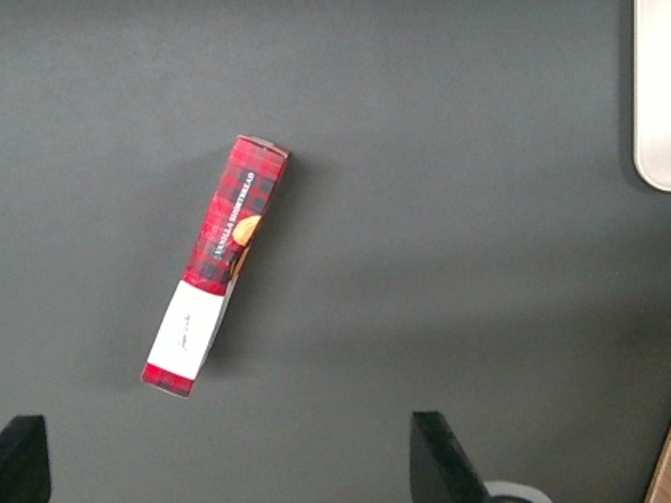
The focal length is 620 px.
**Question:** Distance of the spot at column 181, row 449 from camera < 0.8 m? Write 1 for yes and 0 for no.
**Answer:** 1

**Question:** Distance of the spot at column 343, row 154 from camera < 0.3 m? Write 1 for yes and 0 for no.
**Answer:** 0

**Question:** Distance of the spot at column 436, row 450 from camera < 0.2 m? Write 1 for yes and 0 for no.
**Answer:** 1

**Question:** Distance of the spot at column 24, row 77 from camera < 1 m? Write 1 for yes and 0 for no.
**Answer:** 1

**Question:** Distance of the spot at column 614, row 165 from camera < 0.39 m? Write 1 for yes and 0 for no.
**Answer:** 0

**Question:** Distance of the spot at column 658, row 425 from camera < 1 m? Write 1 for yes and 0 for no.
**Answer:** 1

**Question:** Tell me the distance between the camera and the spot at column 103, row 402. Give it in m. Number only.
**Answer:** 0.570

